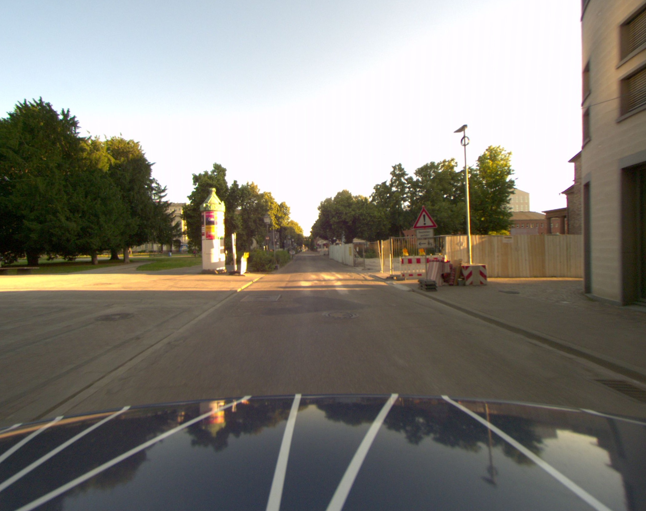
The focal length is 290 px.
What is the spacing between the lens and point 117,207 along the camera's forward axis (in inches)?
930

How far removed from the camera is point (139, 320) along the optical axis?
6.33 metres

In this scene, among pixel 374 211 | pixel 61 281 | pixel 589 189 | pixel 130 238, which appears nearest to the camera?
pixel 589 189

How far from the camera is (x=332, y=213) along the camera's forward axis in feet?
148

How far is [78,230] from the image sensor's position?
21.5 m

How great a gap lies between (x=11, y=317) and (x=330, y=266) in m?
22.4

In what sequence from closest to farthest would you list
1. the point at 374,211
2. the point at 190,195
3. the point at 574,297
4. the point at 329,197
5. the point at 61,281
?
1. the point at 574,297
2. the point at 61,281
3. the point at 374,211
4. the point at 190,195
5. the point at 329,197

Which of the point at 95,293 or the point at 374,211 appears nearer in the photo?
the point at 95,293

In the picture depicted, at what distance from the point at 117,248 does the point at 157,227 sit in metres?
5.39

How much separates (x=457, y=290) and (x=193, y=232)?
33.5m

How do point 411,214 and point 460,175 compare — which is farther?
point 460,175

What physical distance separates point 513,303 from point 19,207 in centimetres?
3147

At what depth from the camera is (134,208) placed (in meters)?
31.4

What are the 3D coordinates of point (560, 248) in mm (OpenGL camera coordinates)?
(10964, 357, -14379)

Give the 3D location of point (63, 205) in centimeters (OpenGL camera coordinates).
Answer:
(-2113, 408, -2131)

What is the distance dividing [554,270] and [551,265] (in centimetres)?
26

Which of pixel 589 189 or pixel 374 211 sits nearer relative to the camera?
pixel 589 189

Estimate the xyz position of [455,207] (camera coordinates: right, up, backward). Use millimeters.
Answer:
(23774, 8834, -54282)

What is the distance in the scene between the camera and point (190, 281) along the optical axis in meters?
13.8

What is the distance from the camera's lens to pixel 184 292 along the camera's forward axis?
10.5 m

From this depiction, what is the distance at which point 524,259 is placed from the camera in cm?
1428

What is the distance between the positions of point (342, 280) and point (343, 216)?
30.2 m

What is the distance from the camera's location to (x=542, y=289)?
11.1 meters
